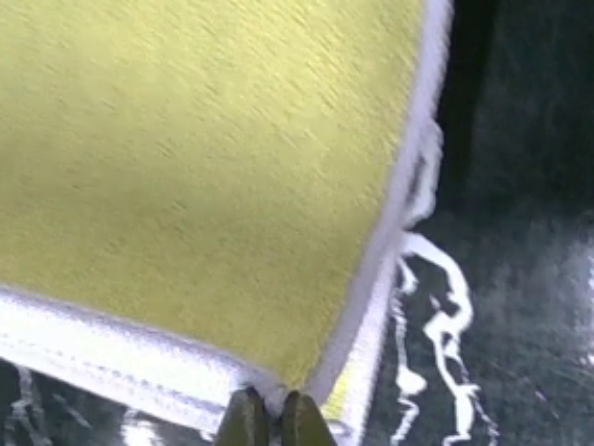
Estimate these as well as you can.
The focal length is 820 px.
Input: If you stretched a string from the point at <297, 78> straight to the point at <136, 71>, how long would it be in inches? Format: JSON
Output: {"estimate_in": 1.7}
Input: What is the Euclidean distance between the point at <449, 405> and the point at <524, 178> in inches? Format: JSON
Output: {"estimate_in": 2.5}
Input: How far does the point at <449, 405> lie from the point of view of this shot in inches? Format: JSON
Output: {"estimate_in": 8.2}
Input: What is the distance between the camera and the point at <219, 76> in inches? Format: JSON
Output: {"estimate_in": 7.7}
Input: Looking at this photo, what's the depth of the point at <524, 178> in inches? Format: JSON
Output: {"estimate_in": 7.2}
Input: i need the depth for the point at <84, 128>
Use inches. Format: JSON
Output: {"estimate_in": 8.4}
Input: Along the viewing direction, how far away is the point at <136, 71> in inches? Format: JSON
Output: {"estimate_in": 8.1}
